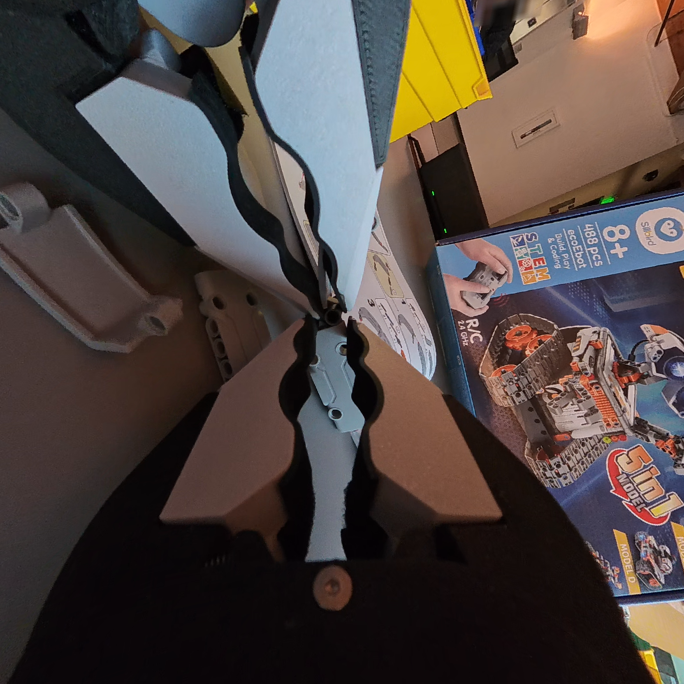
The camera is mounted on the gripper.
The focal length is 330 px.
[request] In three-dimensional space, how far apart are the point at (186, 368) and the point at (254, 119)?
[reply] Around 147mm.
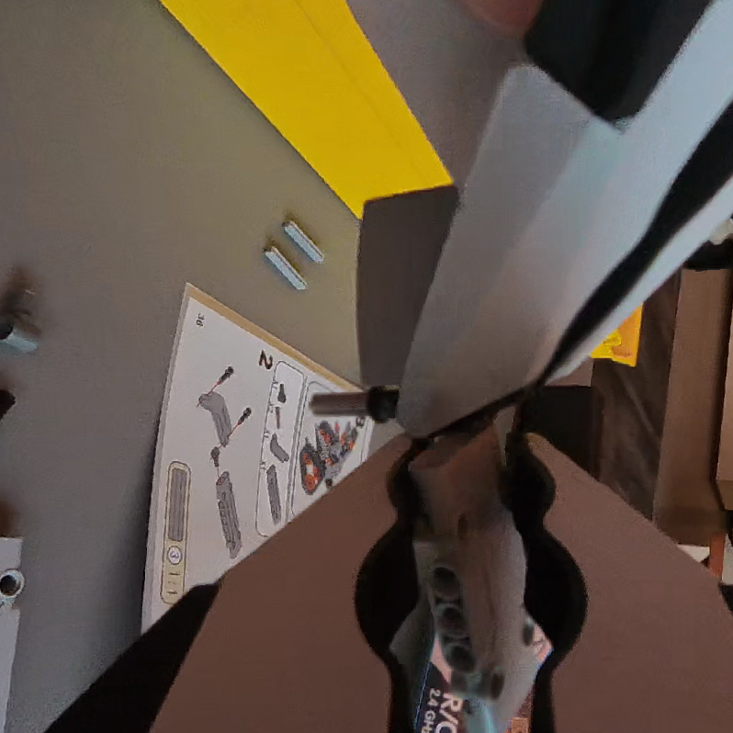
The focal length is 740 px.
[request] In three-dimensional space, how far apart are the point at (389, 716) and the point at (721, 27)?
[reply] Around 77mm.
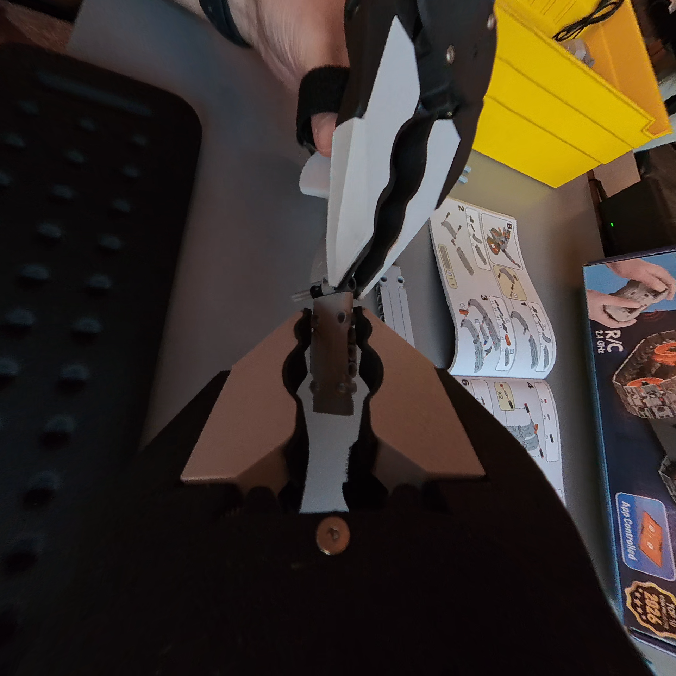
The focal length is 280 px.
[request] In three-dimensional space, how far apart are the point at (531, 0) and the point at (400, 419)?
[reply] Around 538mm.
